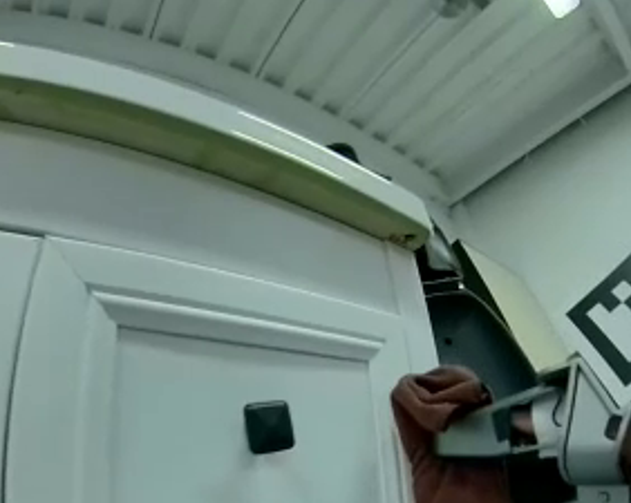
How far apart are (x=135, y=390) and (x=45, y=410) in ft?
0.16

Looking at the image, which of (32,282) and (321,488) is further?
(321,488)

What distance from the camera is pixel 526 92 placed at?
2319mm

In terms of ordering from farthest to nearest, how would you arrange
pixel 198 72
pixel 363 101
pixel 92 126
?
pixel 363 101 > pixel 198 72 > pixel 92 126

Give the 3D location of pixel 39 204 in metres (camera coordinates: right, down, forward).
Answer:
(-0.172, -0.041, 0.182)

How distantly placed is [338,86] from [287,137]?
2270 mm

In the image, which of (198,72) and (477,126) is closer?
(198,72)

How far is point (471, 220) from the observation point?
2759mm

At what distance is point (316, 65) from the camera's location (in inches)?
86.98

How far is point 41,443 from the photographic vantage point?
0.11 metres

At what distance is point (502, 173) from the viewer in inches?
106.35

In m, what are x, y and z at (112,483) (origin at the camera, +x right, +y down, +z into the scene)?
(-0.103, 0.112, 0.123)

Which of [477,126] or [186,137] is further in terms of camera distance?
[477,126]

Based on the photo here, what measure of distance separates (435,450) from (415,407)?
1.49 inches

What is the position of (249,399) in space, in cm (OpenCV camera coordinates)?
(-4.2, 9.3, 19.7)

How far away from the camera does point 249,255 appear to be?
0.840 ft

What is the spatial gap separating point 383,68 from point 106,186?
94.26 inches

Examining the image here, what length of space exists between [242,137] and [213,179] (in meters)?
0.04

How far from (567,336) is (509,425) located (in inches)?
91.03

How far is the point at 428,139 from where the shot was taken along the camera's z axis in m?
2.67

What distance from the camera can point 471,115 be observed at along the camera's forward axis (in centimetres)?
249.2

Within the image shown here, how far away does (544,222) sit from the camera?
2.29m

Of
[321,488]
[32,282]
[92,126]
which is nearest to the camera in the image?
[32,282]
